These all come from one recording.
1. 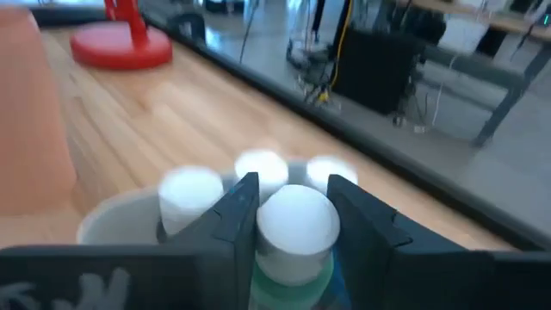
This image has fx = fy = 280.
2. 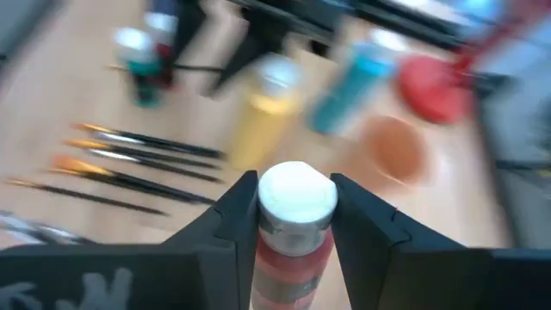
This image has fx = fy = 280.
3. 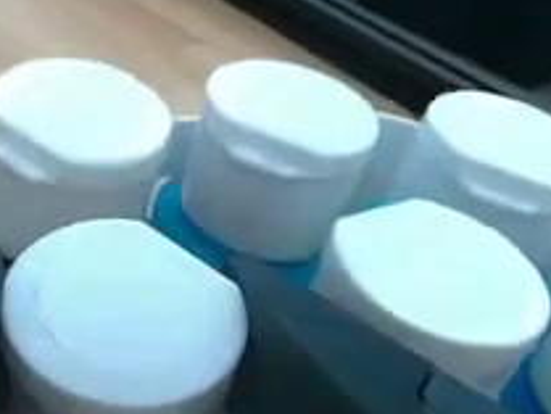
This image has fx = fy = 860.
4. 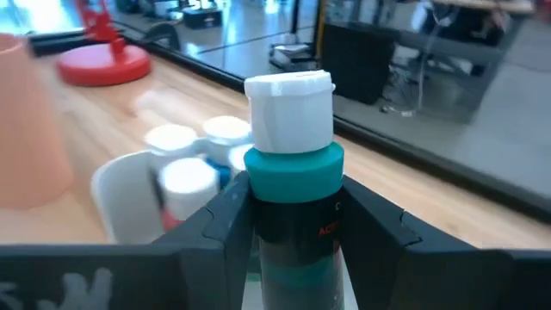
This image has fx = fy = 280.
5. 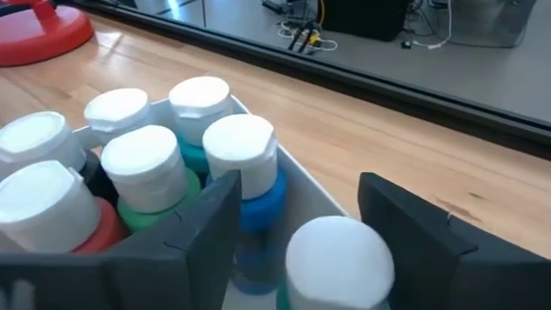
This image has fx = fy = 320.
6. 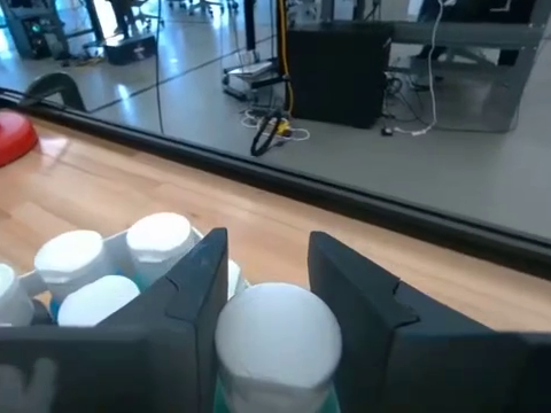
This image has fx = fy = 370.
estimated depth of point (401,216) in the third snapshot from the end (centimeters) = 7.2
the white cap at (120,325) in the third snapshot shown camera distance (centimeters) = 9.0
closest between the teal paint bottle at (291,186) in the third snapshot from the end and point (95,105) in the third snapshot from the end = teal paint bottle at (291,186) in the third snapshot from the end
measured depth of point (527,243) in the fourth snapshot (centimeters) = 24.5
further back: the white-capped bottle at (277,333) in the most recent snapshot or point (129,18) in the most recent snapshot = point (129,18) in the most recent snapshot
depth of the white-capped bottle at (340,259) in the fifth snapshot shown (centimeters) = 7.5
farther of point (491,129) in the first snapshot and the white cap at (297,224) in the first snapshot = point (491,129) in the first snapshot
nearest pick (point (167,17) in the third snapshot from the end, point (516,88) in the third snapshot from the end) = point (516,88) in the third snapshot from the end
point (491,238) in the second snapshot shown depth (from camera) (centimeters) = 42.5
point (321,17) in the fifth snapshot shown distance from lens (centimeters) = 232.8
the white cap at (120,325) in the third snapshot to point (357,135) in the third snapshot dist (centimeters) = 5.5
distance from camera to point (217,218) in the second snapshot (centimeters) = 6.9
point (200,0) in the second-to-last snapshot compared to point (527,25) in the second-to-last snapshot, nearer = point (527,25) in the second-to-last snapshot
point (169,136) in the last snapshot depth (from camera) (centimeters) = 42.2
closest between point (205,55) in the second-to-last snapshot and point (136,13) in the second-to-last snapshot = point (205,55) in the second-to-last snapshot
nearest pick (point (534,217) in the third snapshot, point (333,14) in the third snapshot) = point (534,217) in the third snapshot
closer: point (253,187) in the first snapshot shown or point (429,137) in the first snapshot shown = point (253,187) in the first snapshot shown
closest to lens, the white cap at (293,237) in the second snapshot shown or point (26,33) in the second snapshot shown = white cap at (293,237) in the second snapshot shown
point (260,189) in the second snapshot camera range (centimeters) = 9.3
